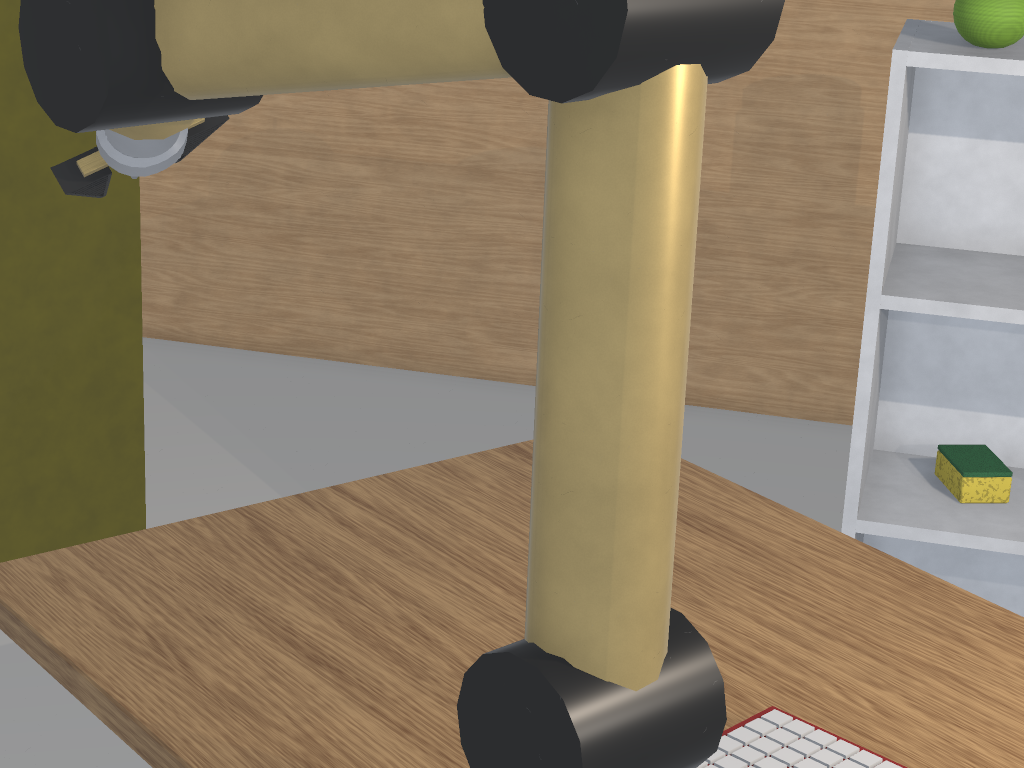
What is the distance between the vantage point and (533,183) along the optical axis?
4101 mm

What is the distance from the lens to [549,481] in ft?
3.61

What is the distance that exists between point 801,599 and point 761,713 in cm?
23.8

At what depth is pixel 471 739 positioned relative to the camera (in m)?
1.17

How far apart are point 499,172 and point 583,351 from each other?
10.099 ft

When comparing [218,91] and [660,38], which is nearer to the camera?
[660,38]

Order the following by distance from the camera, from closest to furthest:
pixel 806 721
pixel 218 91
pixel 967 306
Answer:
pixel 218 91
pixel 806 721
pixel 967 306

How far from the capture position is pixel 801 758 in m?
1.34

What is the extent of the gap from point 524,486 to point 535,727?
71.5 centimetres

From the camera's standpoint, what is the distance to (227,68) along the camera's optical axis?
3.779ft

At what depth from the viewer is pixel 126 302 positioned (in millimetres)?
3155

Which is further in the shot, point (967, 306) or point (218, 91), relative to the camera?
point (967, 306)

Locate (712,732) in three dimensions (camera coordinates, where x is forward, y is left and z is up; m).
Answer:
(1.172, -0.120, -0.208)

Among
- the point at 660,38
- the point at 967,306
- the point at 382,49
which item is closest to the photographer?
the point at 660,38

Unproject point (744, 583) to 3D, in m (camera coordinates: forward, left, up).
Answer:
(1.648, -0.195, -0.167)

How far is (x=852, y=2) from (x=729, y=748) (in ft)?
8.93

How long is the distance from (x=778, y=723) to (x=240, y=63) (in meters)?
0.60

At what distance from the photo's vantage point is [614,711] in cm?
111.7

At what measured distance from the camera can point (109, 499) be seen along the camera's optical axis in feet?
10.63

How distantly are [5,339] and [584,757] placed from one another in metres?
2.13

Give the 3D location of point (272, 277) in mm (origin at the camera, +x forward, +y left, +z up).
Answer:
(4317, 526, 234)

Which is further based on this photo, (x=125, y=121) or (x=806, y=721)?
(x=806, y=721)

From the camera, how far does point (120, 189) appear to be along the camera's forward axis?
309.0 centimetres
